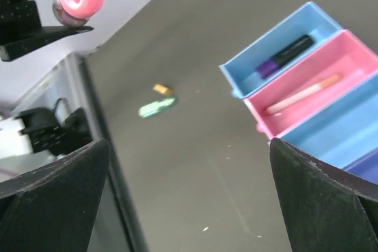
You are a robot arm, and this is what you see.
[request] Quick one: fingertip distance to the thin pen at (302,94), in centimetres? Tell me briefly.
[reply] 32.6 centimeters in a straight line.
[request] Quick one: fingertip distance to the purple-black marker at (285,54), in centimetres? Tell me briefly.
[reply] 35.7 centimeters in a straight line.
